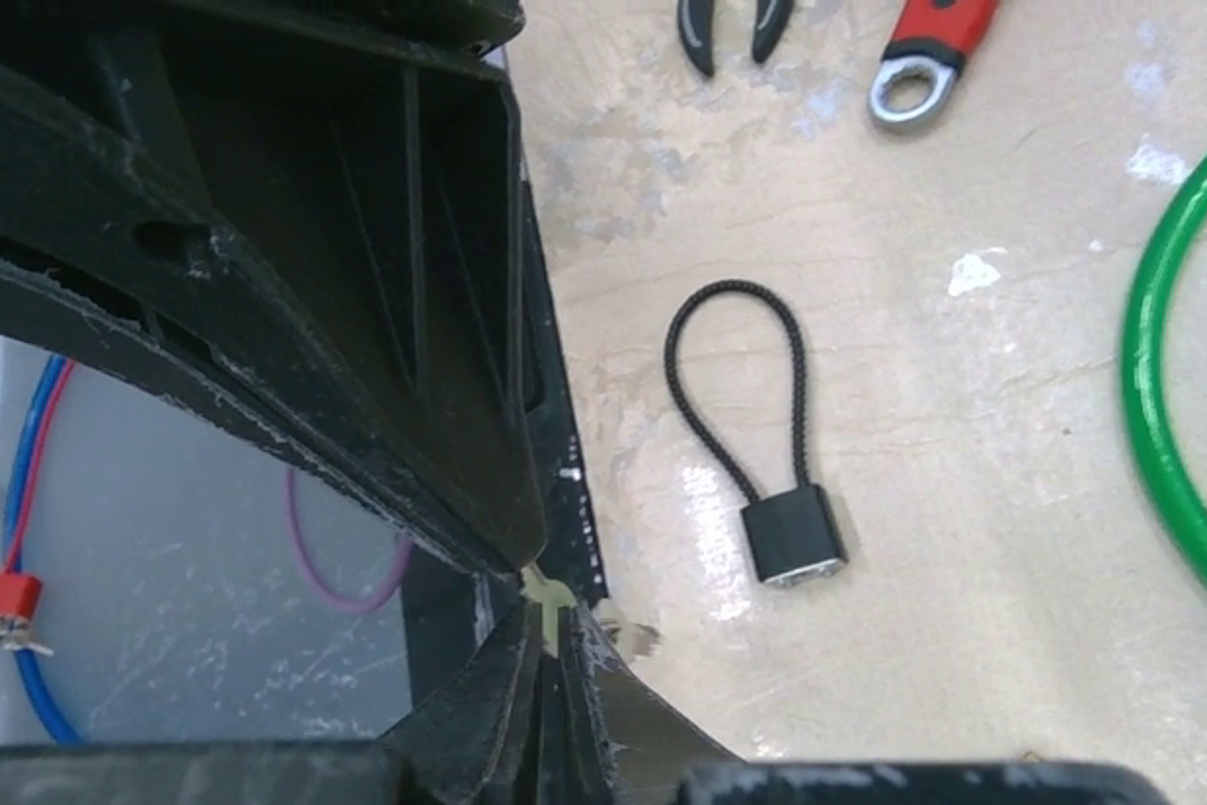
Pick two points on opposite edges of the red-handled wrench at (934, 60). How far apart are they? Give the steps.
Real size ≈ 3.2 cm
Opposite edges: (889, 41), (961, 72)
Apparent size = √((961 - 889)² + (72 - 41)²) = 78 px
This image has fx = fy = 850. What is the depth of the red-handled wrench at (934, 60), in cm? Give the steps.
Distance = focal length × real size / apparent size = 850 × 3.2 / 78 = 34.9 cm
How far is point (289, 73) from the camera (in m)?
0.10
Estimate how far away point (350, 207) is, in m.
0.12
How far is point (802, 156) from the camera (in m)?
0.38
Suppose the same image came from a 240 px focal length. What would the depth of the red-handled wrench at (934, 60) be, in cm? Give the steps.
Distance = focal length × real size / apparent size = 240 × 3.2 / 78 = 9.8 cm
